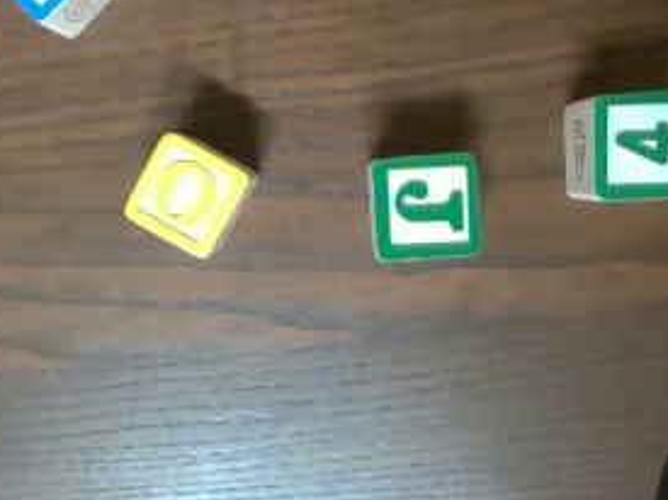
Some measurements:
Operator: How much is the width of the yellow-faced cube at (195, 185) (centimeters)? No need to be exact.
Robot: 3
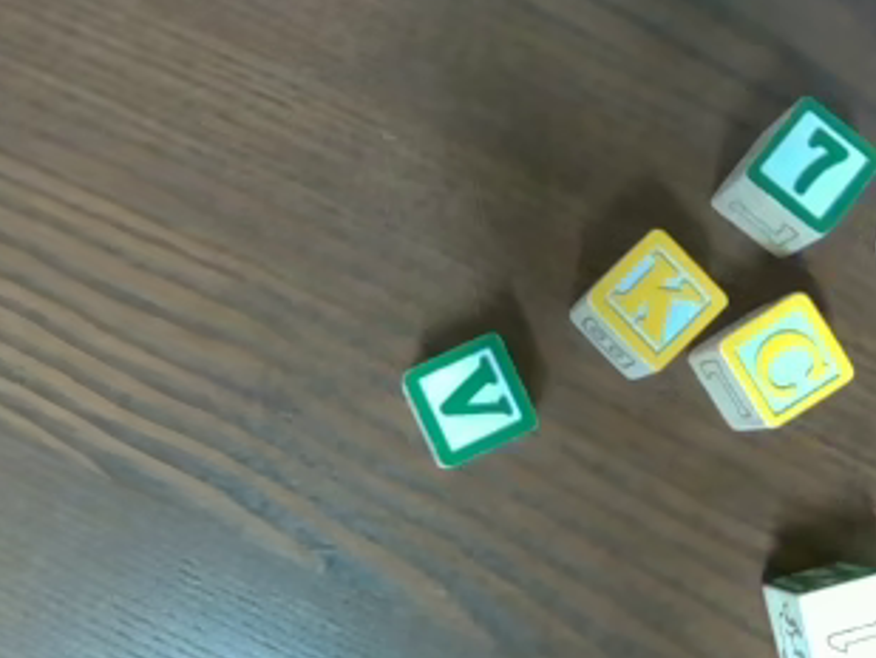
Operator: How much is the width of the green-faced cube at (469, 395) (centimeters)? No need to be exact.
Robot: 3
